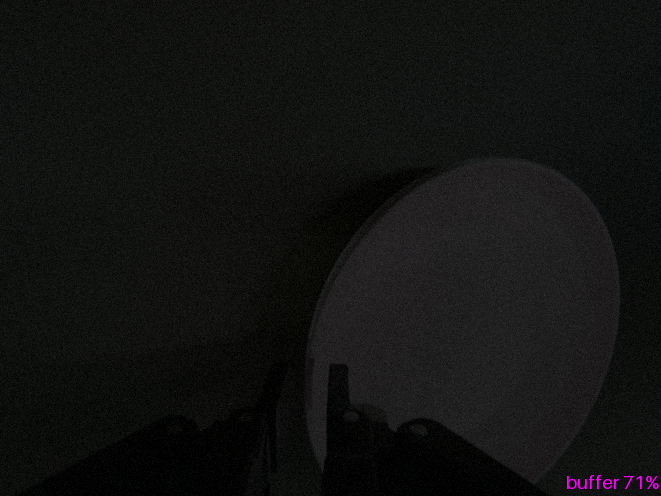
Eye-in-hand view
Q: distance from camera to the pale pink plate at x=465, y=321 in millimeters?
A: 216 millimetres
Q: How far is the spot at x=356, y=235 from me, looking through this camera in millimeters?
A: 175 millimetres
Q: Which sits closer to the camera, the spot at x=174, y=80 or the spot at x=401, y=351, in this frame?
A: the spot at x=174, y=80
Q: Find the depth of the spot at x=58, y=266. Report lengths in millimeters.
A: 159 millimetres
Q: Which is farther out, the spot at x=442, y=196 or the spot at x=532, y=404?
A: the spot at x=532, y=404
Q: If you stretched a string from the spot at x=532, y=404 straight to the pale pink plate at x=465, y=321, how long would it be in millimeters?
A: 75 millimetres
